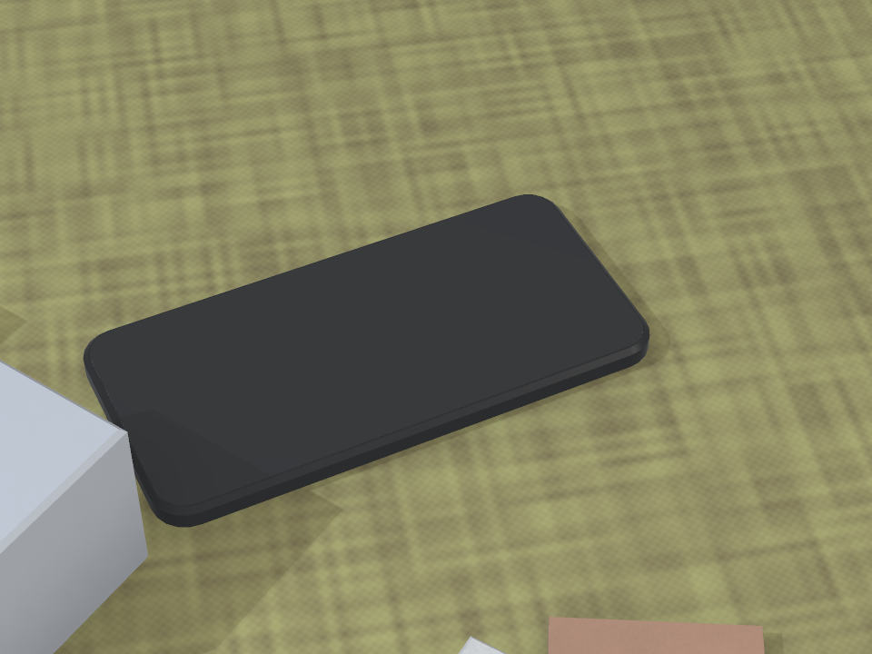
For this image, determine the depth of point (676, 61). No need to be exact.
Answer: 65 cm
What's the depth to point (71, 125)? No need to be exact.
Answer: 63 cm
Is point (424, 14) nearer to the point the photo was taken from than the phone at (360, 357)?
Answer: No
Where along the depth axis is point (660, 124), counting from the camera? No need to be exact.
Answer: 63 cm
